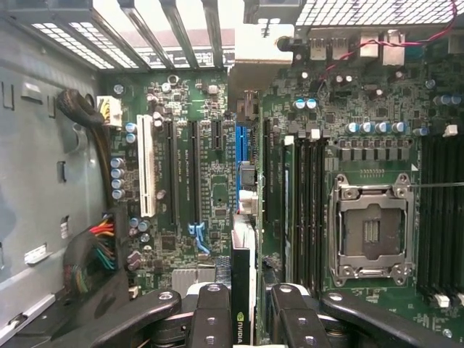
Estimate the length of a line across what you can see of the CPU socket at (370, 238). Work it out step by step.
Real span: about 8.5 cm
Opposite edges: (370, 184), (371, 278)
Span in the image = sqrt((371 - 370)^2 + (278 - 184)^2) = 94 px
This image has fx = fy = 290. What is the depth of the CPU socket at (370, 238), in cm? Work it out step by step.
Distance = focal length * real span / span in the image = 290 * 8.5 / 94 = 26.2 cm
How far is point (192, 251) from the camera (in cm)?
25.8
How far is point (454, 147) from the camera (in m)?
0.245
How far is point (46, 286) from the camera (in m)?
0.174
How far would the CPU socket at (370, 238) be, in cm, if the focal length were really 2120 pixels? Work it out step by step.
Distance = focal length * real span / span in the image = 2120 * 8.5 / 94 = 191.7 cm
